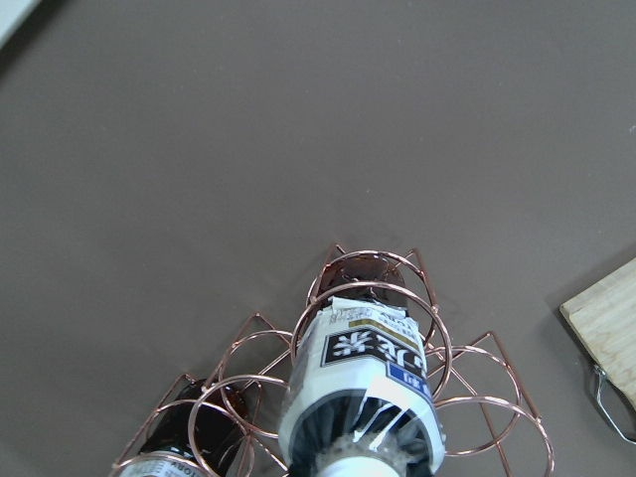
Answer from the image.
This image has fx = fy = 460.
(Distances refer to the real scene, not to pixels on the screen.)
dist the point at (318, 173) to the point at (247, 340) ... 15.2 centimetres.
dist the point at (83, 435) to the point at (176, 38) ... 35.1 centimetres.
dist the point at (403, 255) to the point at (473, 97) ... 12.6 centimetres.
